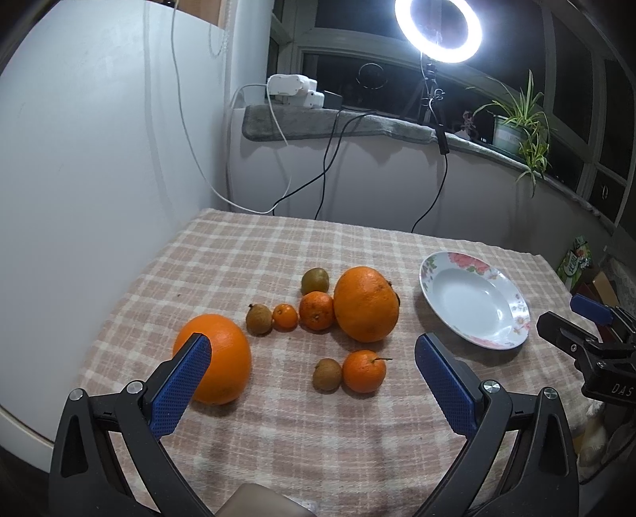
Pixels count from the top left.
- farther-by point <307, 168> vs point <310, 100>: 9.3 cm
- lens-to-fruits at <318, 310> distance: 23.5 cm
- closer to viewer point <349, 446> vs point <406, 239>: point <349, 446>
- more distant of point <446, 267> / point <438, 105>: point <438, 105>
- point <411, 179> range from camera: 52.2 cm
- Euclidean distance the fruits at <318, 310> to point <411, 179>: 44.1 cm
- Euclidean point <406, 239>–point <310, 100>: 35.3 cm
